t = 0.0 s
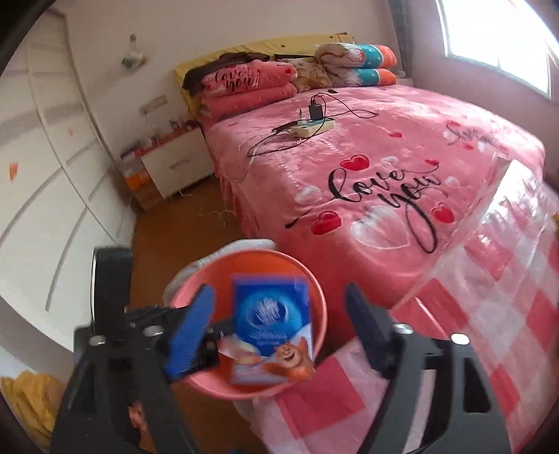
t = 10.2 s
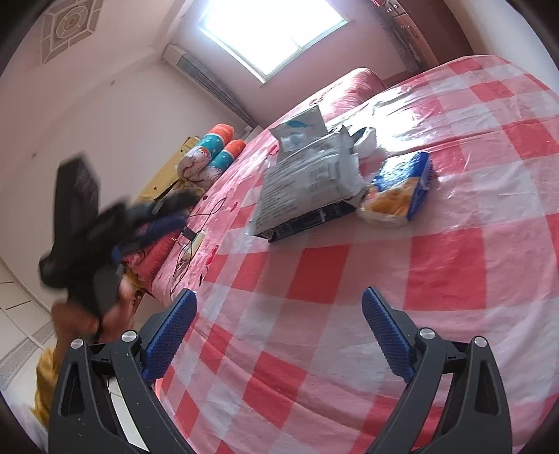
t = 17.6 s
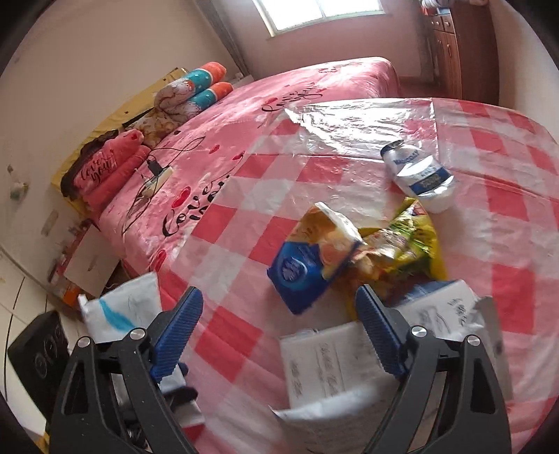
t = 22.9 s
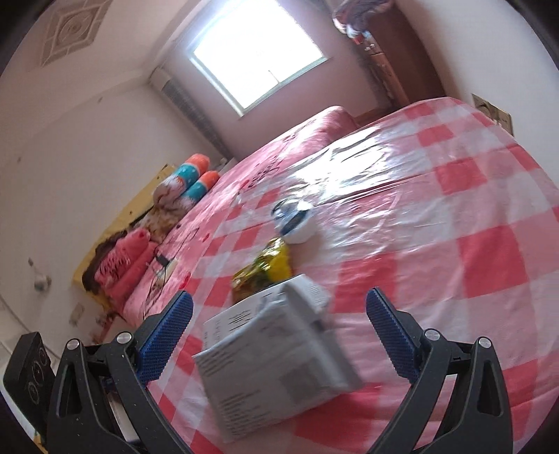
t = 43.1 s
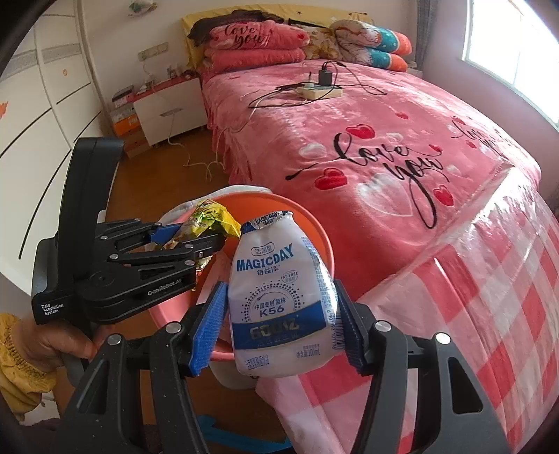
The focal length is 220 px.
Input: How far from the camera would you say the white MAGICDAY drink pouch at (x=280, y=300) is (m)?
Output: 0.100 m
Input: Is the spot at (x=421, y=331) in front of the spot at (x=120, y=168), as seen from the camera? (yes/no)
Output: Yes
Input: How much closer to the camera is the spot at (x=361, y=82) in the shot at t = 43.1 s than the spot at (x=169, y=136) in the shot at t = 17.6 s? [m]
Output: 0.647 m
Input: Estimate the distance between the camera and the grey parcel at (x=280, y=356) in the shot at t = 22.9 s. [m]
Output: 0.132 m
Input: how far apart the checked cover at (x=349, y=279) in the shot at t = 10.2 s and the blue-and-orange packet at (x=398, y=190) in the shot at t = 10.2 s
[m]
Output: 0.081 m
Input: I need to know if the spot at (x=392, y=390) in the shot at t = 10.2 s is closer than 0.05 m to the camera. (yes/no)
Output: No
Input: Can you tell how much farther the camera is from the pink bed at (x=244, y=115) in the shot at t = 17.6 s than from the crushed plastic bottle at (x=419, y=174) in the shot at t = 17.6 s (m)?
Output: 0.709 m
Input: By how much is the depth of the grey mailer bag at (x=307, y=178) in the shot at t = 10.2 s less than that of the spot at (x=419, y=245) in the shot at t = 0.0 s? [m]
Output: 0.087 m
